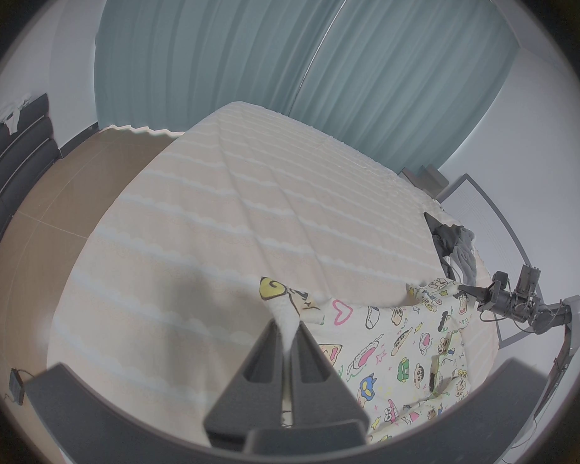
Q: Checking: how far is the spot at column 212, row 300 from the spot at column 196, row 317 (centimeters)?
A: 2.9 centimeters.
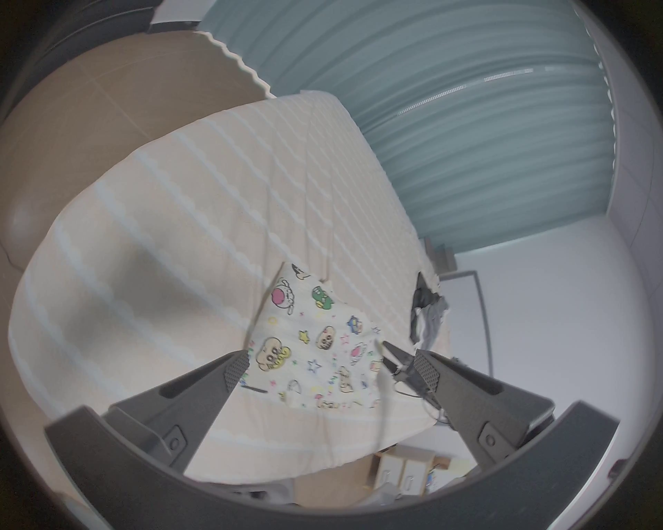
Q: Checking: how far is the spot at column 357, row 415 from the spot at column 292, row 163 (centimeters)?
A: 65.2 centimeters.
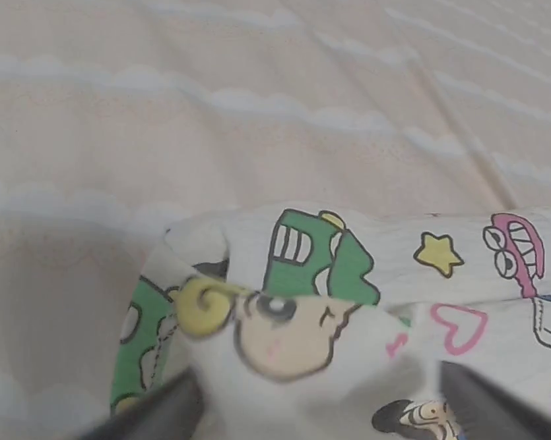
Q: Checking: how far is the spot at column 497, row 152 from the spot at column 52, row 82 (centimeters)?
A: 28.6 centimeters.
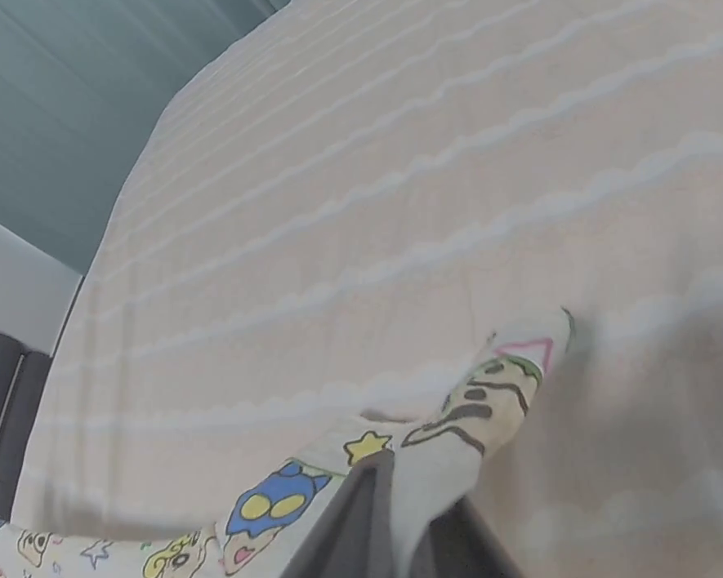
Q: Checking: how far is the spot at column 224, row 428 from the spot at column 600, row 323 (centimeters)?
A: 24.8 centimeters.
